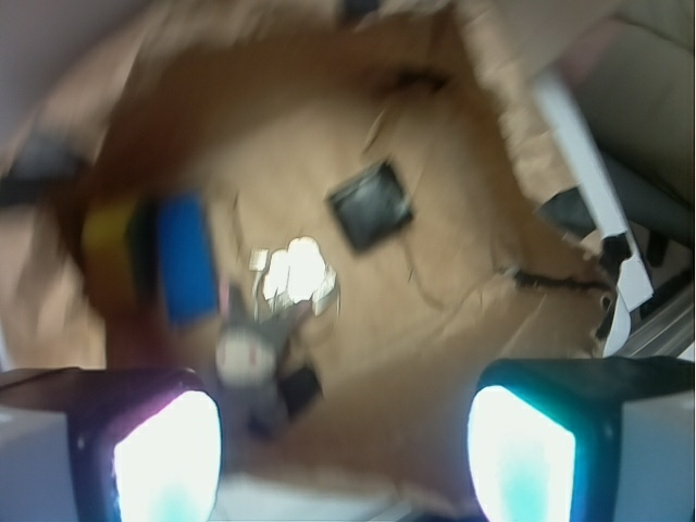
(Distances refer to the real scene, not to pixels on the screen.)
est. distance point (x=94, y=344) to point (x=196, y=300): 9 centimeters
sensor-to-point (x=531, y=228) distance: 22 centimeters
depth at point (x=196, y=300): 21 centimeters
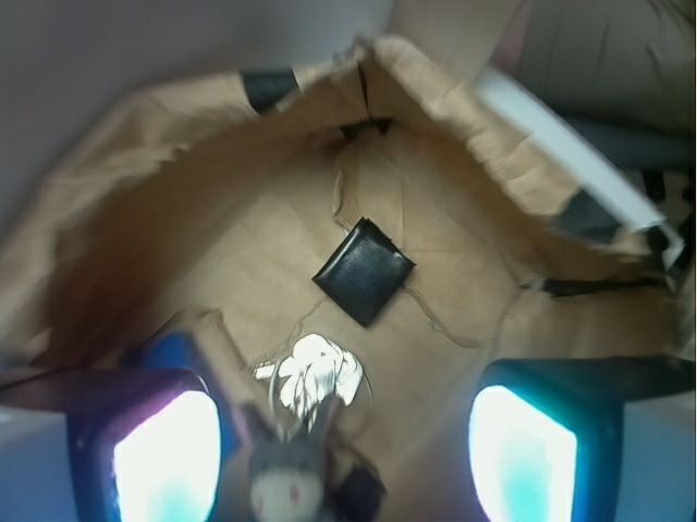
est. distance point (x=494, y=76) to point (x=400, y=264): 17 centimeters
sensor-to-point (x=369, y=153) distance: 24 centimeters
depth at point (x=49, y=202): 13 centimeters
